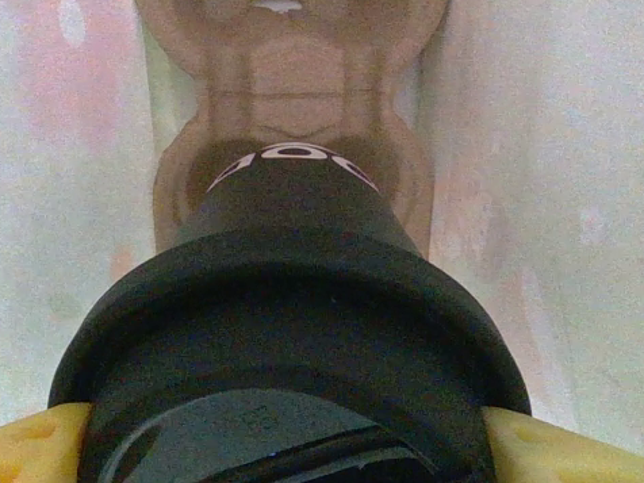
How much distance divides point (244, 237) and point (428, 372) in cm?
3.3

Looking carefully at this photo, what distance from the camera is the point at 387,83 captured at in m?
0.184

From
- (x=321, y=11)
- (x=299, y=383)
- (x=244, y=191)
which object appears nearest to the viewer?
(x=299, y=383)

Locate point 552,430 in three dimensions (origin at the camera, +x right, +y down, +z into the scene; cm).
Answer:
(3.6, 2.9, 8.5)

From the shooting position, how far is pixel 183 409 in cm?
6.9

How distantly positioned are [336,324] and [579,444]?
0.133ft

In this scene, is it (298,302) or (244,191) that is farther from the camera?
(244,191)

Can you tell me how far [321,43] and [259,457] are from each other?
5.42 inches

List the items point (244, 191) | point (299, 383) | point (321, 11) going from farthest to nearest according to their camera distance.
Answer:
point (321, 11) > point (244, 191) > point (299, 383)

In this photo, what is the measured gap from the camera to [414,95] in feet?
0.708

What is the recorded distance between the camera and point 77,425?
81 mm

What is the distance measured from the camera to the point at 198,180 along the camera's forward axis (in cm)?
18.6

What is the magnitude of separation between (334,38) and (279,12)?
20 mm

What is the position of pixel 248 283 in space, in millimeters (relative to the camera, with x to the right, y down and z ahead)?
(-11, 6, 78)

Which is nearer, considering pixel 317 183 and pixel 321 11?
pixel 317 183

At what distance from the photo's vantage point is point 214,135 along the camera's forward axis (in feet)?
0.582

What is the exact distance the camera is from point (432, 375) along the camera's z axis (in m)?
0.078

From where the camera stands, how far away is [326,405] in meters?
0.070

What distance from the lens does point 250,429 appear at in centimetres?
7.2

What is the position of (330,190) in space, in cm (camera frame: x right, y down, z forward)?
(0.2, -1.2, 12.1)

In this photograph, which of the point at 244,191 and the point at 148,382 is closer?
the point at 148,382
